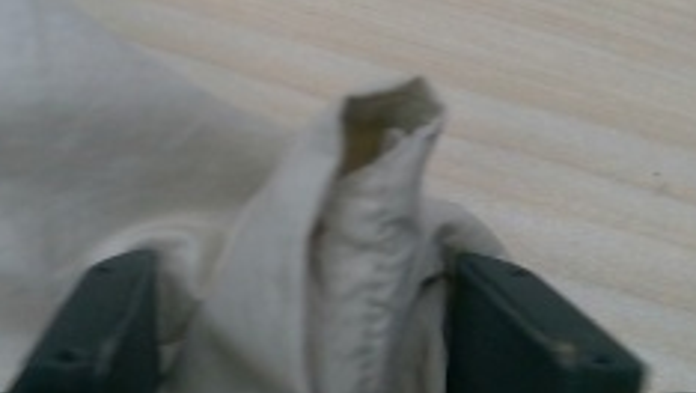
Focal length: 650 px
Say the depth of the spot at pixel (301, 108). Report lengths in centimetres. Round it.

13 centimetres, roughly.

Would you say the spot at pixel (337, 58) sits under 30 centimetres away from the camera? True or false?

True

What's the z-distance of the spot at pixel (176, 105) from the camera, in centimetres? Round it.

Close to 11 centimetres.

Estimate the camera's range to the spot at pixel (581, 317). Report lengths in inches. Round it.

Estimated at 3 inches.

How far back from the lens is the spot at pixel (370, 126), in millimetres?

It's roughly 107 millimetres from the lens.

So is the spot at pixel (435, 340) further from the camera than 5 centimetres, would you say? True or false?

True

